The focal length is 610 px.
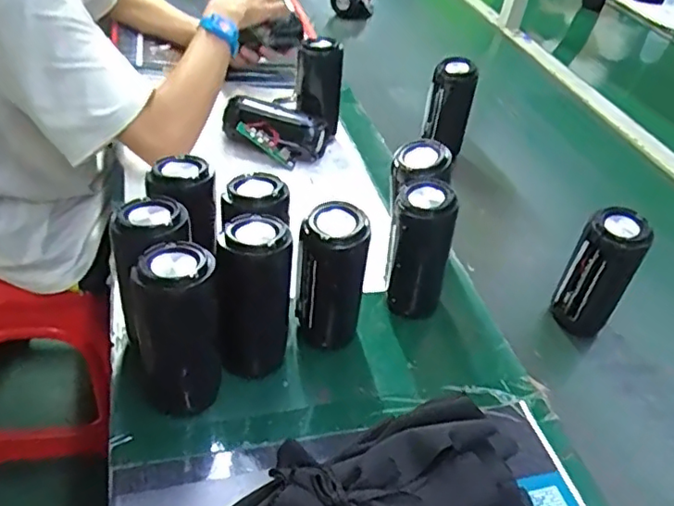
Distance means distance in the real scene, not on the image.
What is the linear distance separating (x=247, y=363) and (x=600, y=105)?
87.0 centimetres

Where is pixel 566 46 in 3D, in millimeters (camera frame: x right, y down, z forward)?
(579, -520, 1542)

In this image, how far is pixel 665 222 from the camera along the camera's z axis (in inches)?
33.19

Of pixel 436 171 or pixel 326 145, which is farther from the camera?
pixel 326 145

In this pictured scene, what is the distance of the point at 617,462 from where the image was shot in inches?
22.00

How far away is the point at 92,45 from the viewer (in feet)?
1.99

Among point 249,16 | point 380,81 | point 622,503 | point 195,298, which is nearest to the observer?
point 195,298

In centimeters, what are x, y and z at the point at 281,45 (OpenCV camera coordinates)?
(-8.3, -31.4, 92.6)

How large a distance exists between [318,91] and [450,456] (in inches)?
21.19

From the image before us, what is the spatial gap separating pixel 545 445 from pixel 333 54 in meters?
0.53

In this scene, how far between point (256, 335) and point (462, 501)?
0.735ft

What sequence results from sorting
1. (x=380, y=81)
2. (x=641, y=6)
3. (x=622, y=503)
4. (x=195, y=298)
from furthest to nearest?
(x=641, y=6) > (x=380, y=81) > (x=622, y=503) > (x=195, y=298)

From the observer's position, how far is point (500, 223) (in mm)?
867

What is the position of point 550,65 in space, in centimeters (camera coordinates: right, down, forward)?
(43.0, -37.8, 123.0)

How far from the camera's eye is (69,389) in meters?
1.28

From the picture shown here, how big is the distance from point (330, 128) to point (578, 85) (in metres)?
0.61

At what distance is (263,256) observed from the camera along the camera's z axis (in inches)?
19.25

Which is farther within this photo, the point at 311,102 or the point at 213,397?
the point at 311,102

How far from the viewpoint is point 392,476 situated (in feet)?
1.31

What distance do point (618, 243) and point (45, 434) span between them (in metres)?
0.98

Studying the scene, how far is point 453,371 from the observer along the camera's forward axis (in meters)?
0.63

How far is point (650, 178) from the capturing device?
0.93 m

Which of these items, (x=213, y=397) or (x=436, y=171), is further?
(x=436, y=171)
